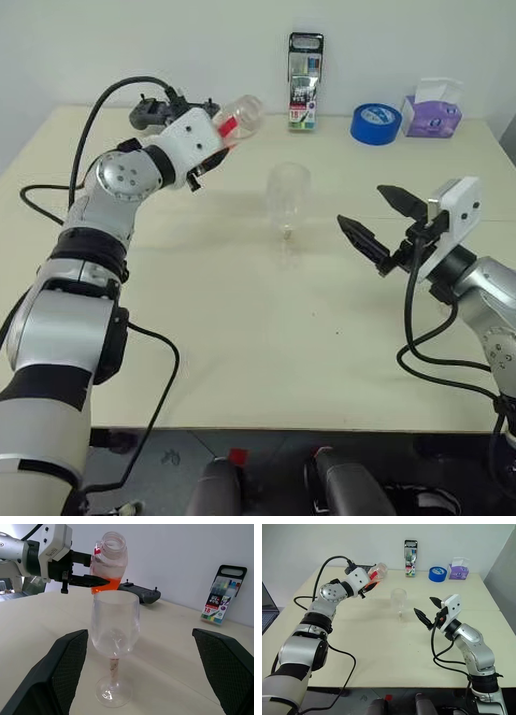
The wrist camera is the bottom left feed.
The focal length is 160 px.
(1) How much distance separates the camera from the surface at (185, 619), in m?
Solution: Approx. 0.530 m
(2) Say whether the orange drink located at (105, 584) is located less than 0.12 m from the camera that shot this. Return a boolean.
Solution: False
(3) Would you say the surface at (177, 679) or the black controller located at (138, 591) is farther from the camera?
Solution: The black controller located at (138, 591)
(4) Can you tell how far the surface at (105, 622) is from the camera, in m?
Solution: Approx. 0.186 m
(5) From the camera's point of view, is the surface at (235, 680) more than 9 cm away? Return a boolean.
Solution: False
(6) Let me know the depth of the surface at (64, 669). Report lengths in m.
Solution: Approx. 0.066 m
